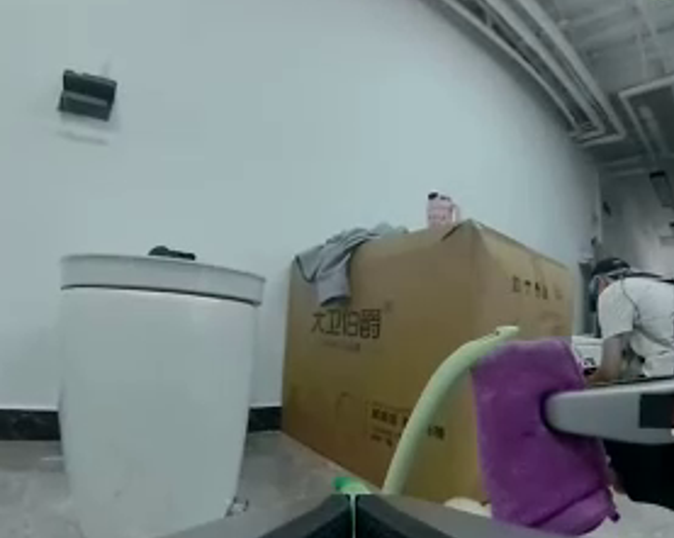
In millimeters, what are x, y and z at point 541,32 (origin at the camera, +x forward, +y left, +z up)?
(2293, -1450, 1774)

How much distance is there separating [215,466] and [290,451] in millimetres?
647

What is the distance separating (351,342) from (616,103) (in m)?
3.70

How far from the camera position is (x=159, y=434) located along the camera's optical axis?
1.433ft

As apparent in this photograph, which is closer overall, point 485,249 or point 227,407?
point 227,407

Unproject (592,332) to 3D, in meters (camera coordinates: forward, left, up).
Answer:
(3.122, -2.516, -0.567)

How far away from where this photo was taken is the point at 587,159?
11.956 feet

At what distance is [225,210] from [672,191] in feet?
18.10

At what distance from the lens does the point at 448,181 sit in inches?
78.62

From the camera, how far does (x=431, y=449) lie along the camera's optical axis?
72.8 cm

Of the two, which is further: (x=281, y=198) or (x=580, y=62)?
(x=580, y=62)

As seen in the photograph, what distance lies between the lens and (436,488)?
0.70 meters

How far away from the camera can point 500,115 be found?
8.026 feet

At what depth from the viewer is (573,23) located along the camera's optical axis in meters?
2.43

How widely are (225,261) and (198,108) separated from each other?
1.830 feet

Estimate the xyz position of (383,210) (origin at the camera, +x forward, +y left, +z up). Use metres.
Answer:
(1.689, -0.210, 0.271)

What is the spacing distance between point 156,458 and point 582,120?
4264mm

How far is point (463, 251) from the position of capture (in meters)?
0.76

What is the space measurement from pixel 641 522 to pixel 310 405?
0.98 meters

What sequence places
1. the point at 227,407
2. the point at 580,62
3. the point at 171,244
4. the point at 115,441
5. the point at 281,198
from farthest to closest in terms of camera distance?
the point at 580,62
the point at 281,198
the point at 171,244
the point at 227,407
the point at 115,441

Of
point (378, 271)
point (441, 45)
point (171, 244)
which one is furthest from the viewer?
point (441, 45)

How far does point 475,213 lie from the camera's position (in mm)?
2128

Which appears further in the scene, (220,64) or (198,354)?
(220,64)
